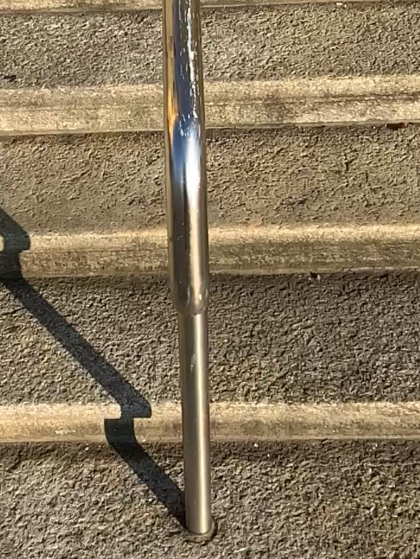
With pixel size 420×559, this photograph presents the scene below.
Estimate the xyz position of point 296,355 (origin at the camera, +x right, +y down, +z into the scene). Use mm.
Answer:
(150, 132, 1792)

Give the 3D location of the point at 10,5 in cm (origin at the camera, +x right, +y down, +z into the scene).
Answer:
(-44, -61, 214)

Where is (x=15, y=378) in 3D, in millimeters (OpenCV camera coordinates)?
(-342, 175, 1752)

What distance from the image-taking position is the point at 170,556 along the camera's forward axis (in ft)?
5.37

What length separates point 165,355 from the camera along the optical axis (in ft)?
5.82

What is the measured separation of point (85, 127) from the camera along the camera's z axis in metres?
2.04

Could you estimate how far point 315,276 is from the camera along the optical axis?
6.42 feet

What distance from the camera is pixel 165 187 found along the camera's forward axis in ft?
5.85

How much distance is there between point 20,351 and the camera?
5.86ft

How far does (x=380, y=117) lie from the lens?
2.03m

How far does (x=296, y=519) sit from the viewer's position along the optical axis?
1.70 metres

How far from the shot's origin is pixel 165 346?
1.78 m
